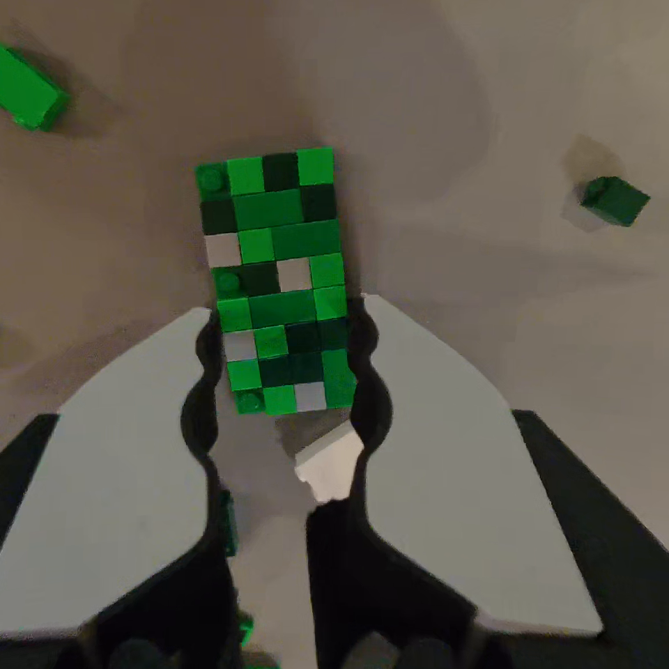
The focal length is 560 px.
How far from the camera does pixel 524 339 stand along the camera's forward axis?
15.4cm

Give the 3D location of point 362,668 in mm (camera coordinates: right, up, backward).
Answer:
(8, -106, -176)

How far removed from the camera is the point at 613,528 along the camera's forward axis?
76 mm

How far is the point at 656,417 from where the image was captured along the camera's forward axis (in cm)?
16.3

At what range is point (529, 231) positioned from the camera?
0.478ft

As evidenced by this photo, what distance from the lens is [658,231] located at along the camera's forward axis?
0.486ft

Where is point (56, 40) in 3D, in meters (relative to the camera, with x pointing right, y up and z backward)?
(-0.063, 0.066, -0.124)

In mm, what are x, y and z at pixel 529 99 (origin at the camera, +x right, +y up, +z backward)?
(45, 54, -137)

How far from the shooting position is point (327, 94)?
0.434 feet

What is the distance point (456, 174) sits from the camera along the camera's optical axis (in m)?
0.140

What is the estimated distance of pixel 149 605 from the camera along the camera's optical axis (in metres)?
0.064

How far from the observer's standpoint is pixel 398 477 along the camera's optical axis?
8.2cm
